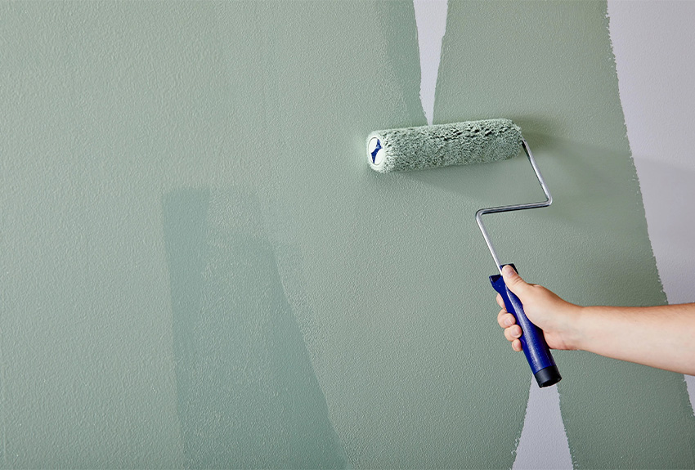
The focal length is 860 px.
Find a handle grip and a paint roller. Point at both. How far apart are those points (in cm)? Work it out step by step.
Handle grip: pixel (529, 337), depth ≈ 111.8 cm
Paint roller: pixel (465, 154), depth ≈ 118.4 cm
Difference across the image ≈ 25.6 cm
Depth difference = 118.4 − 111.8 = 6.6 cm
Distance = √(difference across the image² + depth difference²) = √(25.6² + 6.6²) = 26.4 cm
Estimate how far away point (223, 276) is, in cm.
115.7
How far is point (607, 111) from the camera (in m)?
1.330
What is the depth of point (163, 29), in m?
1.129
